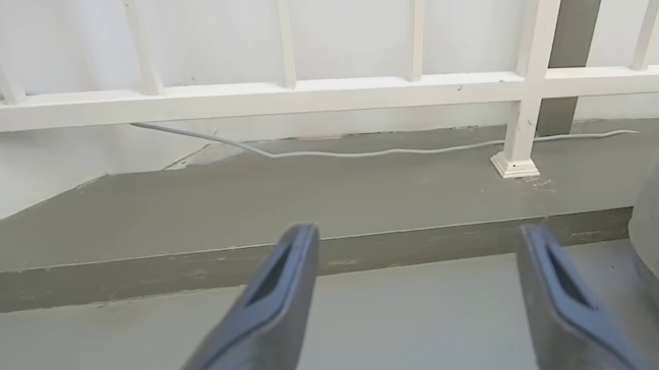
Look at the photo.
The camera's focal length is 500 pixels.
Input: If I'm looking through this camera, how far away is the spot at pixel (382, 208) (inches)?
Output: 32 in.
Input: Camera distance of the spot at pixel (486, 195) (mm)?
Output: 826 mm.
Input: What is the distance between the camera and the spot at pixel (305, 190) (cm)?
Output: 86 cm.
